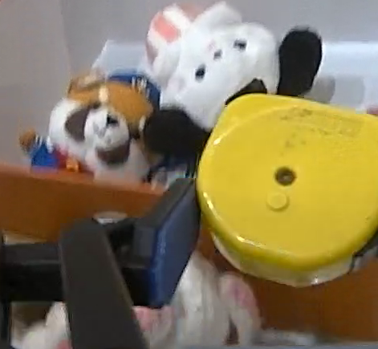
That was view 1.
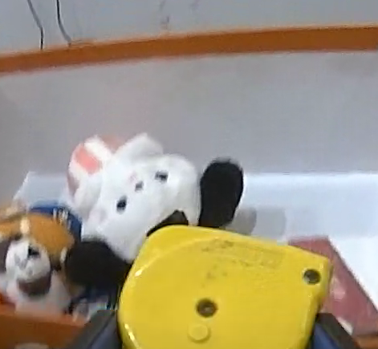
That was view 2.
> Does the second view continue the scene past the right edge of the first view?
yes
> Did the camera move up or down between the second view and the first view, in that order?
down
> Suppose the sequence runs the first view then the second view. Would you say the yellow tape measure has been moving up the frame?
no
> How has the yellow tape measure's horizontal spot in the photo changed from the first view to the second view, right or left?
left
